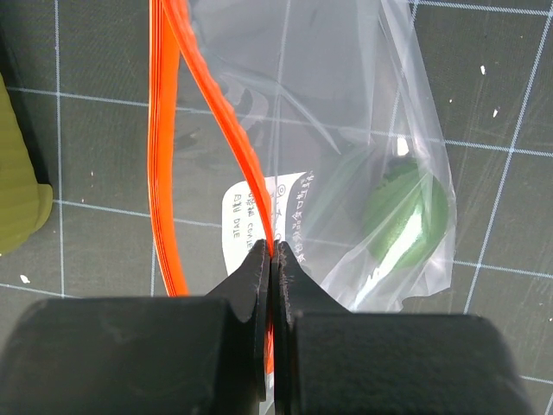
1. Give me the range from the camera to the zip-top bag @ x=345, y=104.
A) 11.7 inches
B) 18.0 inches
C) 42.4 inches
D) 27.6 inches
A) 11.7 inches
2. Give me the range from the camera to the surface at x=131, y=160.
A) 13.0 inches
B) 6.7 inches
A) 13.0 inches
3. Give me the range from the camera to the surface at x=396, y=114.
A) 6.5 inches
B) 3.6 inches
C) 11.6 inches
C) 11.6 inches
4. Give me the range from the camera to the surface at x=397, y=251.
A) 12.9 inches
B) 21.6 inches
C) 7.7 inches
A) 12.9 inches
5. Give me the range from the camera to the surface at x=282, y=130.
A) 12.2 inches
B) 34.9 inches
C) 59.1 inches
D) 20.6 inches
A) 12.2 inches
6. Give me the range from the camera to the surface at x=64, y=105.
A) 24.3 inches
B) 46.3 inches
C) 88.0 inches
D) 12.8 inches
D) 12.8 inches
